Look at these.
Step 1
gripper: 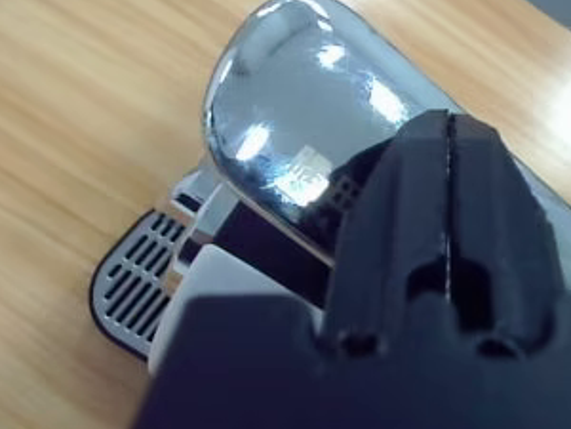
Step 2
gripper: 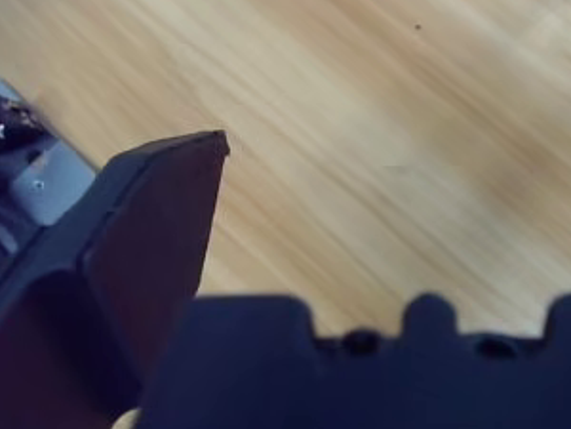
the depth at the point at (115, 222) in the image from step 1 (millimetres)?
357 mm.
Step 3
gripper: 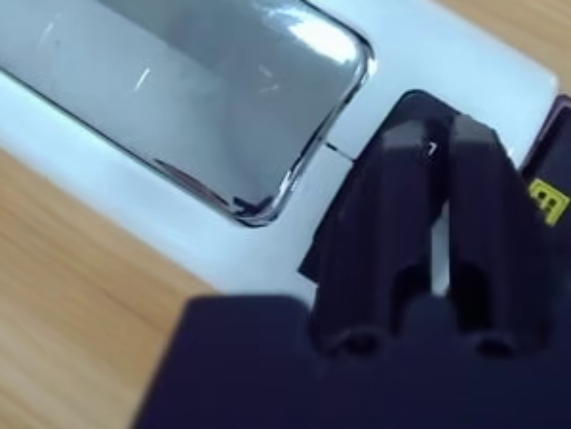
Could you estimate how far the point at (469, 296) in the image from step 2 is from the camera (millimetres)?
302 mm.
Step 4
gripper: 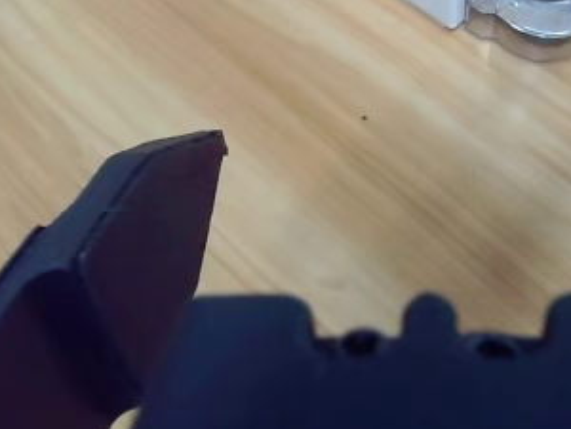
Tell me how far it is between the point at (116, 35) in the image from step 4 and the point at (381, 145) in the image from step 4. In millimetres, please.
177 mm.
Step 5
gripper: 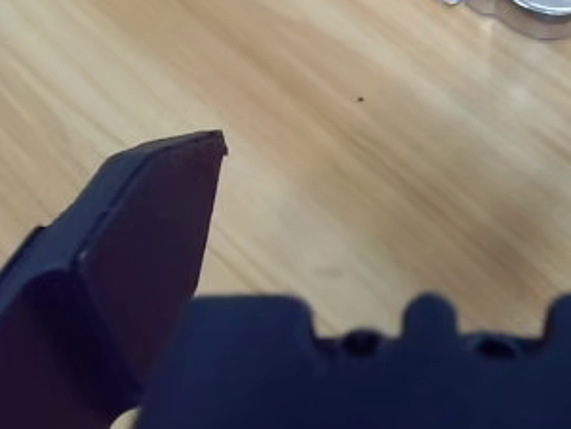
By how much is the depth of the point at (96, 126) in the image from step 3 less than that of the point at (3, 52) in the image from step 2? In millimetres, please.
267 mm.
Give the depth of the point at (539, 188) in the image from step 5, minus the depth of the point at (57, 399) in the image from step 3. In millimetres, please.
-130 mm.
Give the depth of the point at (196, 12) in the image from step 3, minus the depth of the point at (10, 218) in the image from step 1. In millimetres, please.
-222 mm.
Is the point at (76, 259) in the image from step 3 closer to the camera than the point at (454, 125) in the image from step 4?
No.
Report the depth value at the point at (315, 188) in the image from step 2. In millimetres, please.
337 mm.
